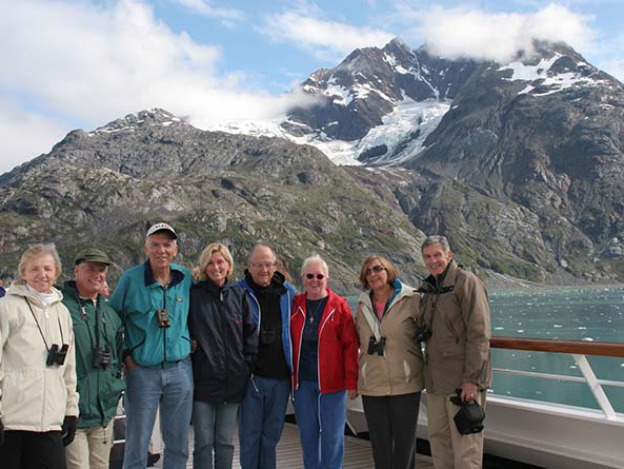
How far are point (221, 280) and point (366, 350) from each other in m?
1.30

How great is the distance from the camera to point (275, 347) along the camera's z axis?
4.49m

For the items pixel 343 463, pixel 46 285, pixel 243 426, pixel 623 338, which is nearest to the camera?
pixel 46 285

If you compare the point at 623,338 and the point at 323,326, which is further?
the point at 623,338

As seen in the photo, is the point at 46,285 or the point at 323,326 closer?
the point at 46,285

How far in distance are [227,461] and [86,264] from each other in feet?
6.08

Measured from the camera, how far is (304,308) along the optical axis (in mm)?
4636

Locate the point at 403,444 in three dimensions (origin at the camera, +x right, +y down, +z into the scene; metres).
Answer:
(0.73, 1.66, 4.40)

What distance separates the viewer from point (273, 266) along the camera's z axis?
15.1ft

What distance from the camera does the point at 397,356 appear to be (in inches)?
176

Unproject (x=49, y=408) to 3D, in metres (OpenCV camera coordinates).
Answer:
(-1.63, 1.08, 3.52)

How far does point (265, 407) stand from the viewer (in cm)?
445

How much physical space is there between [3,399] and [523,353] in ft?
128

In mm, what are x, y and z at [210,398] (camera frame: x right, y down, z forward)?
(-769, 1253, 4276)

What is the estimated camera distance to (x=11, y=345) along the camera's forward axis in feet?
11.4

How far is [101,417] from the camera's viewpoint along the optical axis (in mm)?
3958

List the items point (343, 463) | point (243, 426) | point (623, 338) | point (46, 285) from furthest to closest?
point (623, 338) > point (343, 463) > point (243, 426) > point (46, 285)

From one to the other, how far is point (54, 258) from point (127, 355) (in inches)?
35.9

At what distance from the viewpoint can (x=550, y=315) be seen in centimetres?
6611

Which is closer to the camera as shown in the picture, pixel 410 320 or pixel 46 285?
pixel 46 285

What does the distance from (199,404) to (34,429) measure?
120 cm

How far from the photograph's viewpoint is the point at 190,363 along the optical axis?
4316 mm

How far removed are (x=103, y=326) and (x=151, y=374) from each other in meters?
0.50
